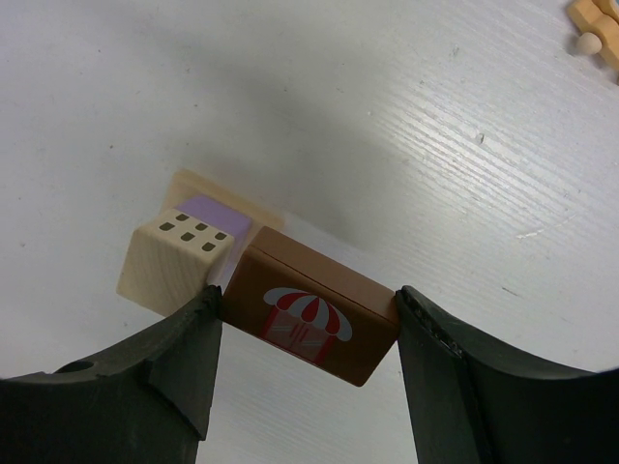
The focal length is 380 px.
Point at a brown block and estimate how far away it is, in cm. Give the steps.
Pixel: (291, 297)
Opposite edges: (236, 269), (390, 346)
Span in the image = sqrt((390 - 236)^2 + (346 - 269)^2) = 172 px
True span ≈ 5.9 cm
Depth = focal length * true span / span in the image = 380 * 5.9 / 172 = 13.0 cm
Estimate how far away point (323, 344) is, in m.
0.133
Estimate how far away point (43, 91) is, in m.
0.194
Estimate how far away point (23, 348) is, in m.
0.246
